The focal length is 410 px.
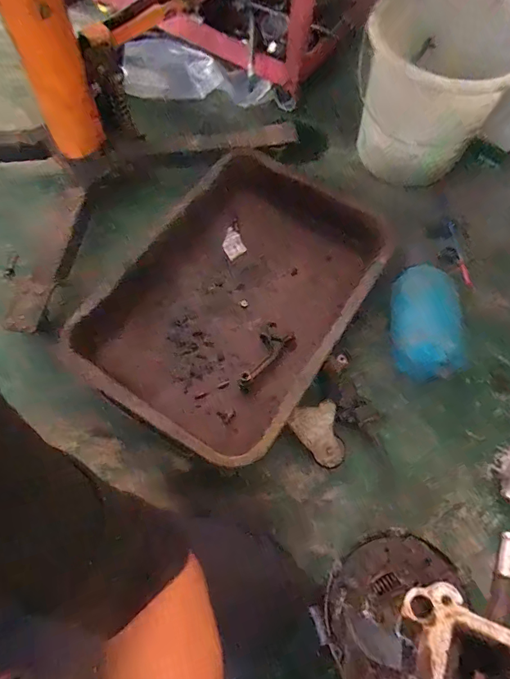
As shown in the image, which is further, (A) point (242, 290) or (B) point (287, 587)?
(A) point (242, 290)

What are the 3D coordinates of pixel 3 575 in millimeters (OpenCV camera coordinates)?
(-395, 371, 640)

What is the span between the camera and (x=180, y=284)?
3.044 ft

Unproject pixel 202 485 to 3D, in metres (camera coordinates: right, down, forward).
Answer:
(-0.096, 0.266, 0.744)

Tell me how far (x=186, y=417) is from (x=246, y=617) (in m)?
0.351

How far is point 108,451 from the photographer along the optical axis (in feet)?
2.348

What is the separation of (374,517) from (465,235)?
0.674 meters

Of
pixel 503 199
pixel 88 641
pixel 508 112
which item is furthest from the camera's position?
pixel 503 199

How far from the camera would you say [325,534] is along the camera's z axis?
72.0cm

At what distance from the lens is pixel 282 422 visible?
0.693 m

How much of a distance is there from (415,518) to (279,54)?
3.674 feet

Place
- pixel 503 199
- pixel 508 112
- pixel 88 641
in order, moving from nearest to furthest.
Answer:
pixel 88 641
pixel 508 112
pixel 503 199

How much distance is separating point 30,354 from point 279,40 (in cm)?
95.3

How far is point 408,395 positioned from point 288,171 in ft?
2.081

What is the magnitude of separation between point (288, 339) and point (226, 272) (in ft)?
0.712

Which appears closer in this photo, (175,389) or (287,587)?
(287,587)

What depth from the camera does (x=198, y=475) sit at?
0.744 m

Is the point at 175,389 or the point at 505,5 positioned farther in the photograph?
the point at 505,5

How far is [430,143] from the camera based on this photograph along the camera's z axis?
89.3cm

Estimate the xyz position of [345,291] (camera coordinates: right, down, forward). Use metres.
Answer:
(0.184, -0.098, 0.842)

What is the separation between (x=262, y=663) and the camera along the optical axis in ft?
2.091

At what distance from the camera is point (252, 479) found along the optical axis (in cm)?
75.2

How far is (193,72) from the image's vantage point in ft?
3.583
